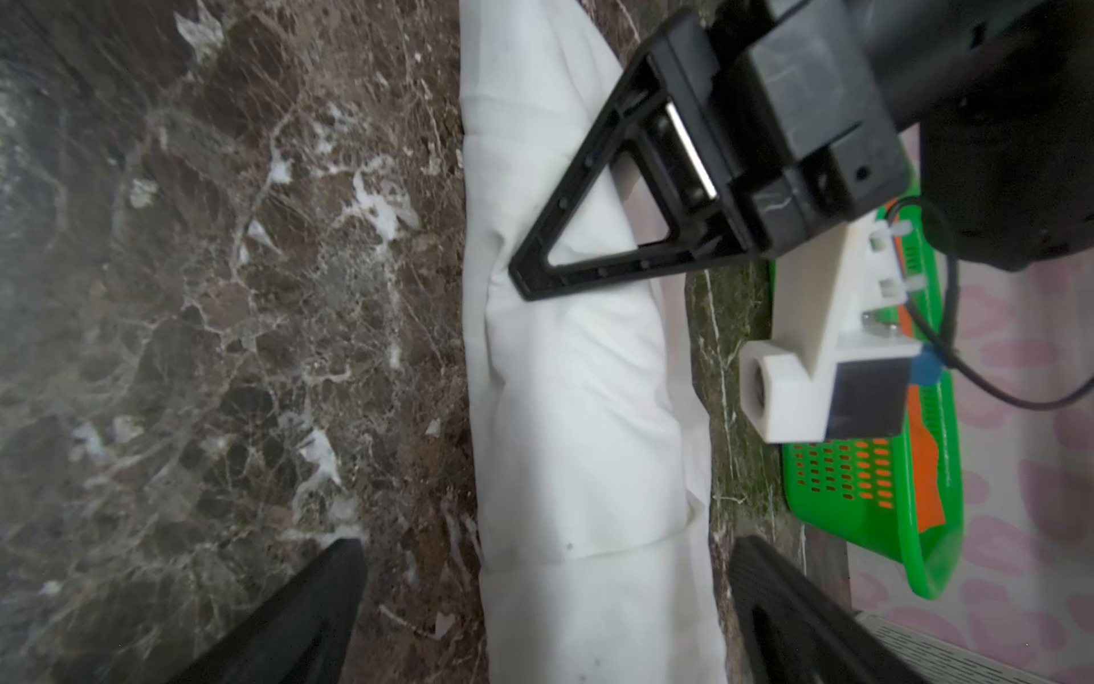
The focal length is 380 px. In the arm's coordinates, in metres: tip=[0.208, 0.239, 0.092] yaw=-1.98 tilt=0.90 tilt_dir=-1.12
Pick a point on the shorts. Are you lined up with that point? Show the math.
Shorts: pixel (591, 474)
Where the gripper would land if lowered vertically: (419, 503)
Gap right in the picture ≈ 0.041 m
Gap up in the picture ≈ 0.013 m
Picture right, in the arm's axes = (cos(yaw), sin(yaw)) = (cos(-1.98), sin(-1.98)) = (-0.398, -0.917)
Picture up, in the arm's axes = (-sin(yaw), cos(yaw)) = (0.917, -0.398)
Move = gap right × picture right + gap up × picture up = 0.041 × (-0.398, -0.917) + 0.013 × (0.917, -0.398) = (-0.004, -0.043) m
New position = tip + move = (0.208, 0.239) + (-0.004, -0.043) = (0.204, 0.196) m
Distance to move = √((-0.004)² + (-0.043)²) = 0.043 m
Lined up (within 0.02 m)? 0.043 ≥ 0.02, so no
